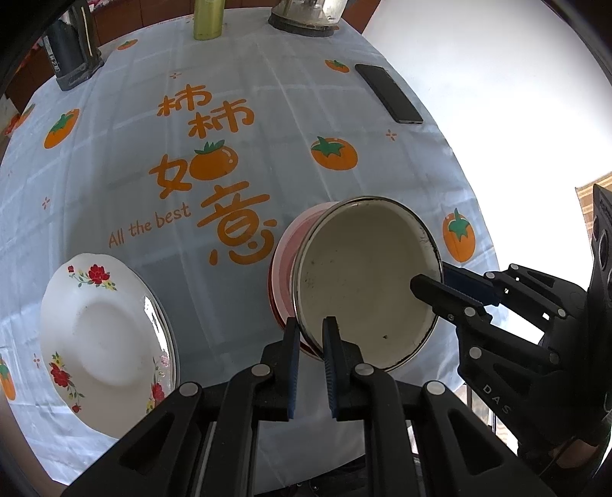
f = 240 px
closest to cam between pixel (446, 156) and pixel (109, 213)? Answer: pixel (109, 213)
Let me know whether pixel (310, 292) is farther from the camera than 0.4 metres. Return a boolean. Answer: False
Quick one: depth of pixel (323, 410) (m)? A rough figure will do. Answer: 0.22
